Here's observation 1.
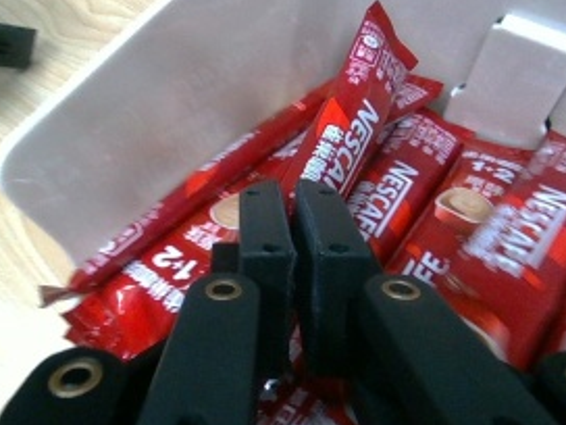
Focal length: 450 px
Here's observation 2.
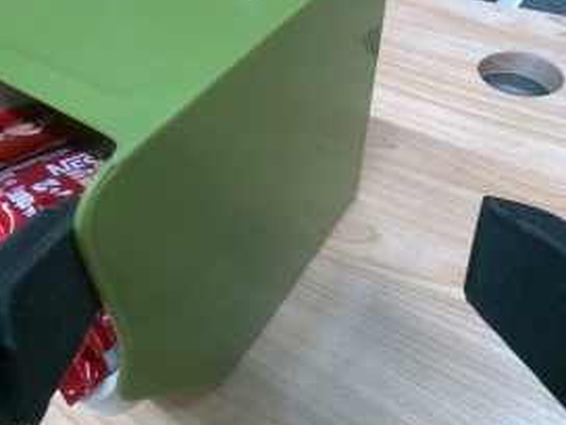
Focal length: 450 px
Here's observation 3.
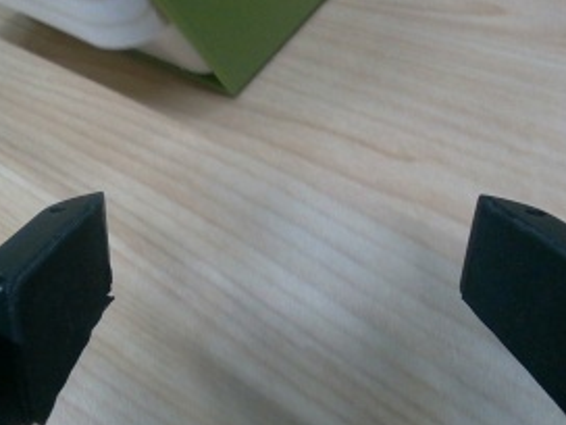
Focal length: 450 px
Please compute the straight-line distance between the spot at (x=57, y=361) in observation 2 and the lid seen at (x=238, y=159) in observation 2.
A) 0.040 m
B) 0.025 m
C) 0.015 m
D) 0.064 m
D
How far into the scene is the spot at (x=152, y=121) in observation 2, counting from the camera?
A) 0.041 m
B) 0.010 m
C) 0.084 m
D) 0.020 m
C
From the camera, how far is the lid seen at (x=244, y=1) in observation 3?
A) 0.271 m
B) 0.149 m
B
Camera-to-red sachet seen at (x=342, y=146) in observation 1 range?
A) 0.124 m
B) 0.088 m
A
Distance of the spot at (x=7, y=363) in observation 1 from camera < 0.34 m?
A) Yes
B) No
A
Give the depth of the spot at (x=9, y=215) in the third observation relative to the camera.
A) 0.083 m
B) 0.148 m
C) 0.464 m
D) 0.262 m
B
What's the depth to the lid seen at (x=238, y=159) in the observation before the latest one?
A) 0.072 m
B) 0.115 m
B
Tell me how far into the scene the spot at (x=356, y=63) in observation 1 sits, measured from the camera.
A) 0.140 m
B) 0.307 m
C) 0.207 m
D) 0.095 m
A
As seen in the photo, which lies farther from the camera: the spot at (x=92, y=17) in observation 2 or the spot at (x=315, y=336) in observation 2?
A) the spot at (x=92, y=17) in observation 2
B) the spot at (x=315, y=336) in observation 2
B
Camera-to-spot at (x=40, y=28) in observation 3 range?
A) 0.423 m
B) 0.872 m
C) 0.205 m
C
